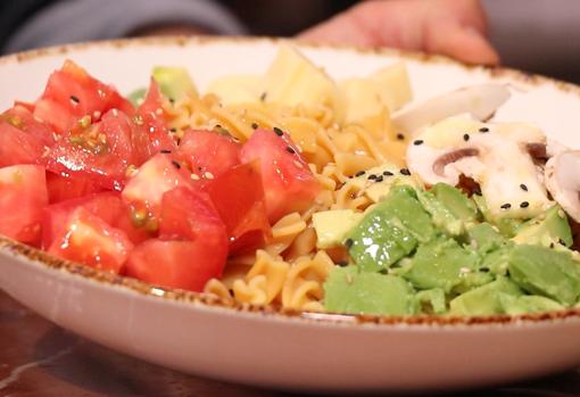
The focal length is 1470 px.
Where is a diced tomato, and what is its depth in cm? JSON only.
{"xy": [94, 208], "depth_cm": 42.4}
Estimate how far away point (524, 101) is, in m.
0.552
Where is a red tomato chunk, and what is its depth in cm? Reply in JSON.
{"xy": [175, 264], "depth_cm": 40.8}
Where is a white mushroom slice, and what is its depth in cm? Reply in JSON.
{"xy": [485, 163], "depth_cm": 46.9}
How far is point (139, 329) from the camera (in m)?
0.385
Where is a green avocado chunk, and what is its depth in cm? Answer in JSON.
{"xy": [367, 292], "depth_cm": 40.4}
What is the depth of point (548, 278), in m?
0.407
